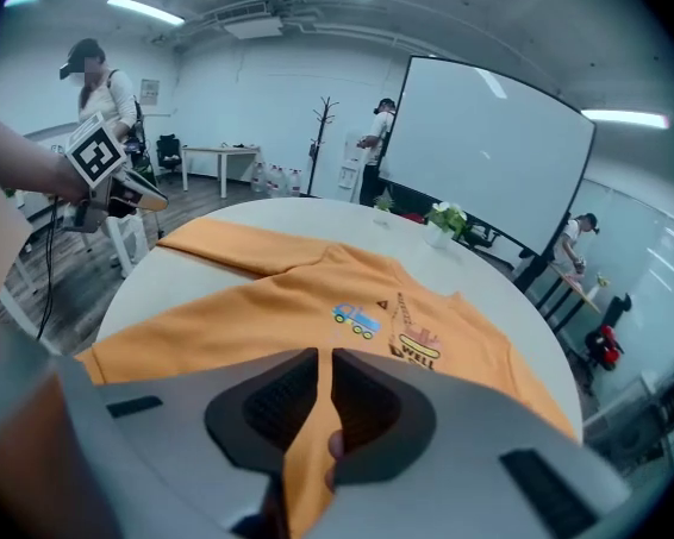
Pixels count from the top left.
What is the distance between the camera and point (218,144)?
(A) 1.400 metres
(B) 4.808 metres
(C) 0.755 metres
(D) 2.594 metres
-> D
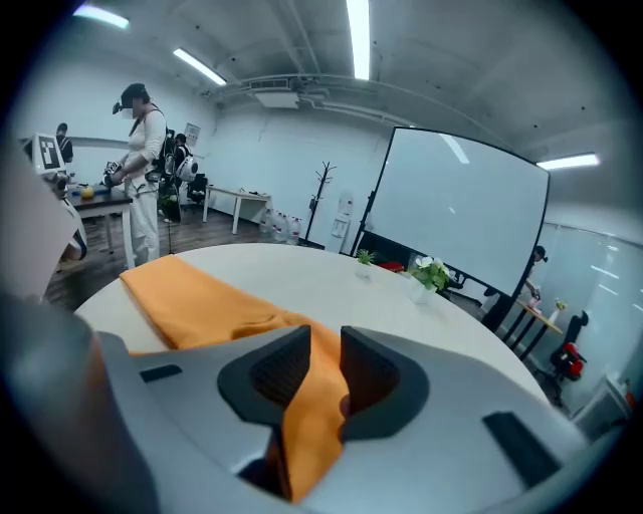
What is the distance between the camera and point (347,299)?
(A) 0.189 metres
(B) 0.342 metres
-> B
